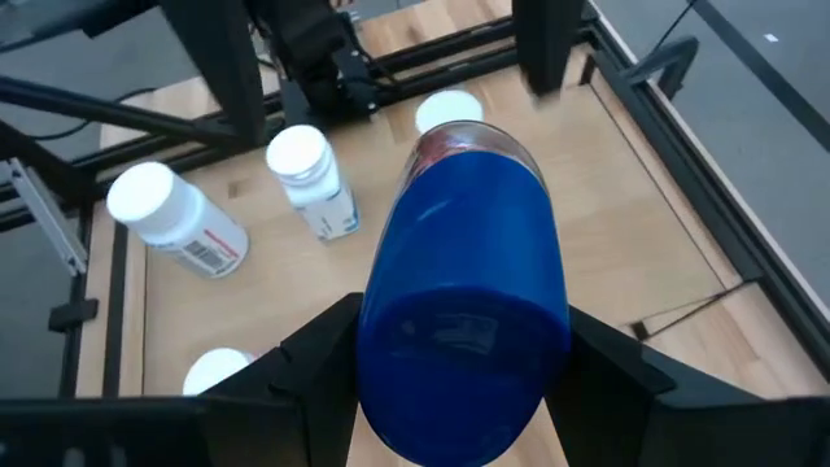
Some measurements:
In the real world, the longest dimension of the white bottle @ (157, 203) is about 10.3 centimeters.
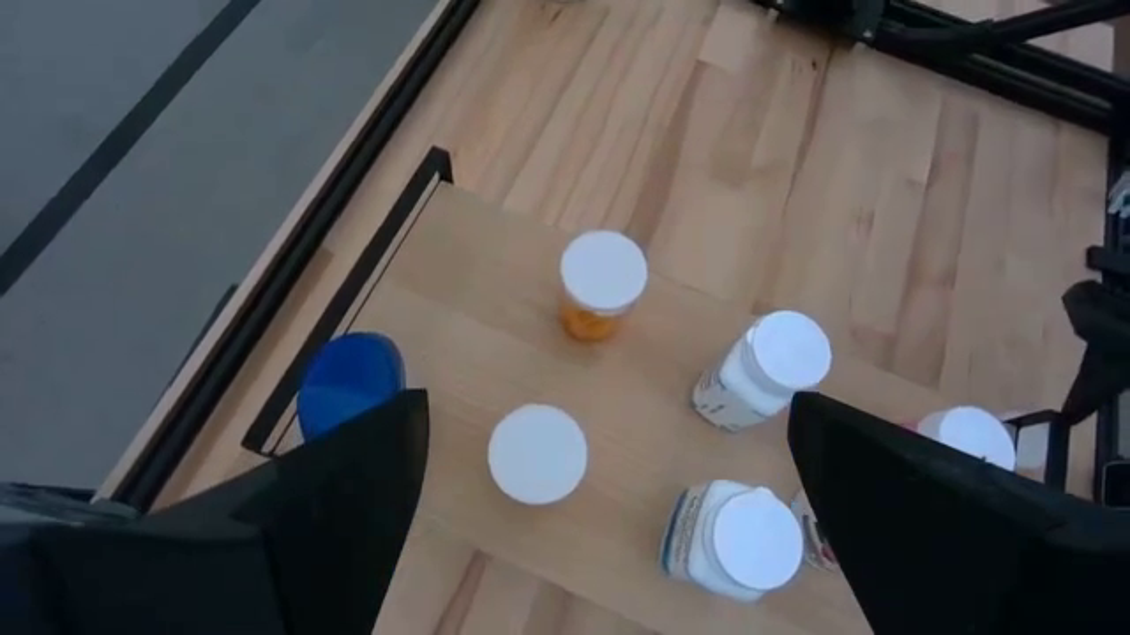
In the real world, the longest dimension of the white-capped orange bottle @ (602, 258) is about 6.2 centimeters.
